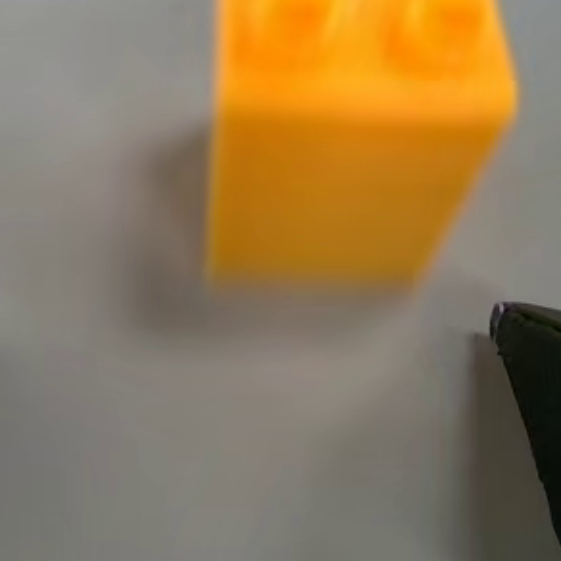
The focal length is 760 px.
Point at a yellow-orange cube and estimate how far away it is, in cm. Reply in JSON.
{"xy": [360, 85], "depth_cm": 7.9}
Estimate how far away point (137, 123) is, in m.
0.119
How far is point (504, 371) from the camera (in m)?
0.101
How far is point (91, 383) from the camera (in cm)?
9.9
